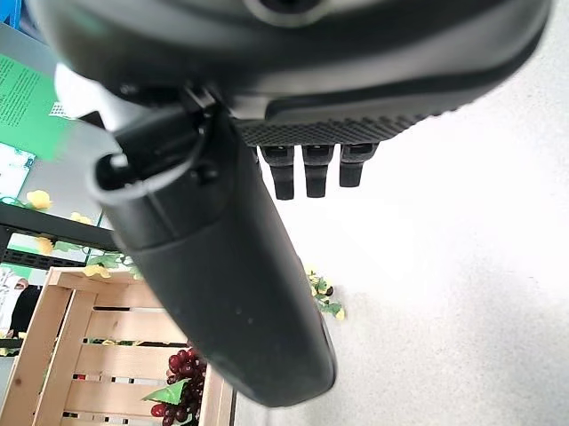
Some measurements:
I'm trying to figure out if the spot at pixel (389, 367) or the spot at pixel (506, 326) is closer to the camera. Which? spot at pixel (506, 326)
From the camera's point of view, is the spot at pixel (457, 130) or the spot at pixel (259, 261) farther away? spot at pixel (457, 130)
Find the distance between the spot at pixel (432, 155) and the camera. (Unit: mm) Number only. 697
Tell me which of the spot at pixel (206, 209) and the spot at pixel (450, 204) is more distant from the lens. spot at pixel (450, 204)
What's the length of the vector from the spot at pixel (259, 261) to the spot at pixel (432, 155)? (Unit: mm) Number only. 759
